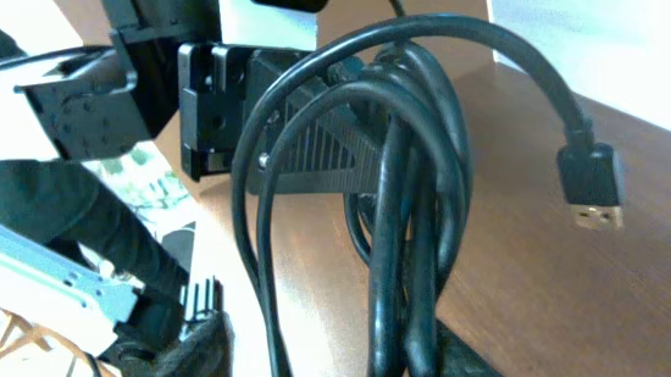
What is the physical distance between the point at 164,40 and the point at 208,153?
8.2 centimetres

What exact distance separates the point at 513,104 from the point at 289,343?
64.0 centimetres

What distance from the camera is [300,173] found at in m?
0.17

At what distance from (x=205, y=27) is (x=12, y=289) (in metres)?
0.32

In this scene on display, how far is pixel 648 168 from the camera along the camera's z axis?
0.56 meters

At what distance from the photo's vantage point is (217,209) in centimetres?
88.2

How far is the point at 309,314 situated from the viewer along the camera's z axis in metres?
0.56

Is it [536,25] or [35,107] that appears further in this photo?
[536,25]

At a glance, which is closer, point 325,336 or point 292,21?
point 292,21

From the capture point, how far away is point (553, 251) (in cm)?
50.5

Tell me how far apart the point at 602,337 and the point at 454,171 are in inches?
16.74

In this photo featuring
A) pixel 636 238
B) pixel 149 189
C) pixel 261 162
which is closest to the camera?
pixel 261 162

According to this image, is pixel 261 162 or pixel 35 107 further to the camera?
pixel 35 107

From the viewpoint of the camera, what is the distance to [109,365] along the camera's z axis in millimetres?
410

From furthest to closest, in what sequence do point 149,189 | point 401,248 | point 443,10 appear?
point 149,189 > point 443,10 > point 401,248

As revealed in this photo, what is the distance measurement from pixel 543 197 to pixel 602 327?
0.722ft

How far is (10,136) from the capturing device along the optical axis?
25.4cm

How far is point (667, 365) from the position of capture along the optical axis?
0.37 meters

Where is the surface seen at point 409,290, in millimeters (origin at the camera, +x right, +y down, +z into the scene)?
(17, 23, 90)

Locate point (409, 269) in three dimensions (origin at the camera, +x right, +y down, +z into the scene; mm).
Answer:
(17, 19, 93)

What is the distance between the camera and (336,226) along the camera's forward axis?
694mm

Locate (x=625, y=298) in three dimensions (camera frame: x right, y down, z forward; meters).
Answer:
(0.315, 0.119, 0.429)

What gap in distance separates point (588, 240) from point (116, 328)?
555mm
